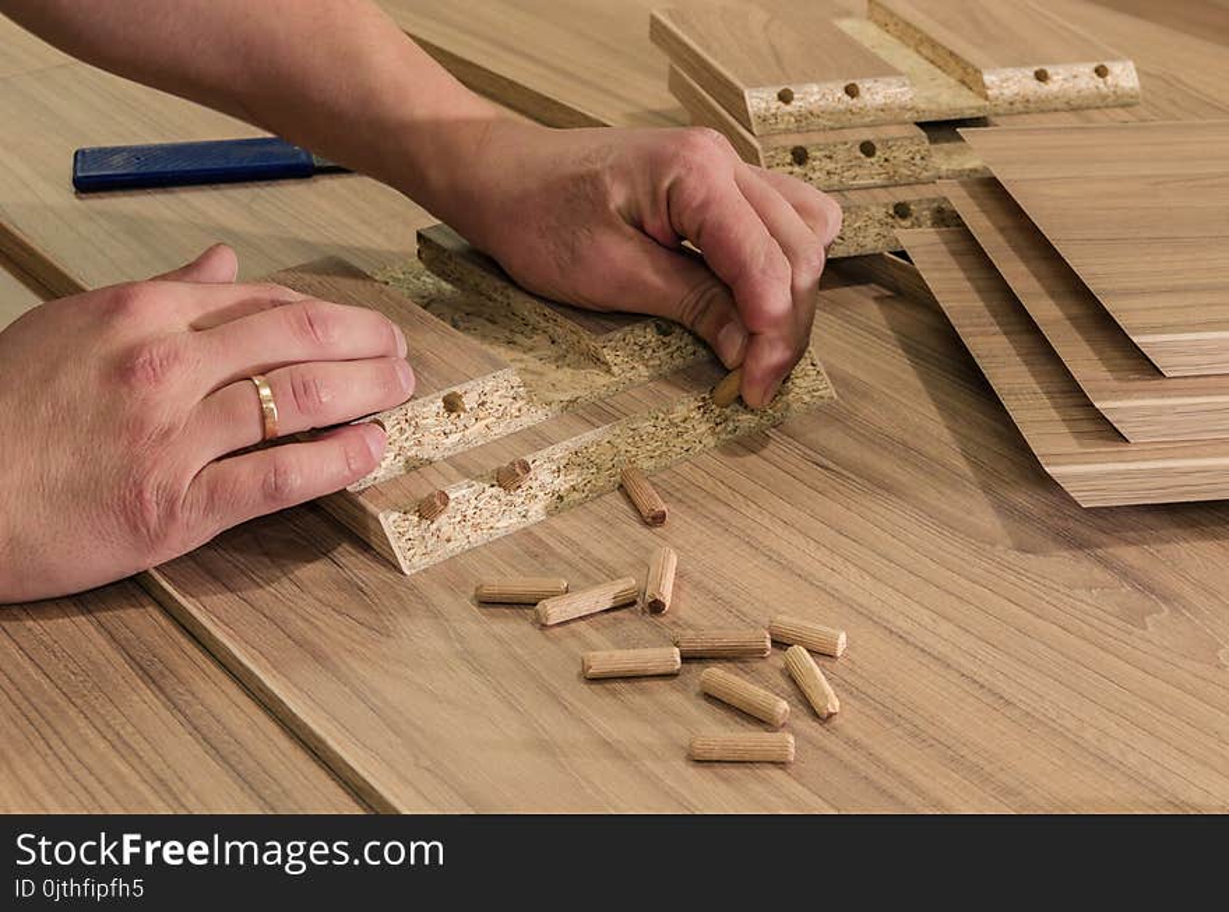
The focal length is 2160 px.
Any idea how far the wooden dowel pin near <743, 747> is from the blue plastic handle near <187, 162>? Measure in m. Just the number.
0.407
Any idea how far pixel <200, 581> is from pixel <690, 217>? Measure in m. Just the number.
0.207
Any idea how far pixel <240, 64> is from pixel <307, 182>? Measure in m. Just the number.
0.110
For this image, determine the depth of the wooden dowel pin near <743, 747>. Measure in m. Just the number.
0.611
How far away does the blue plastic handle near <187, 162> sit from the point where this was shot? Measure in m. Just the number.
0.892
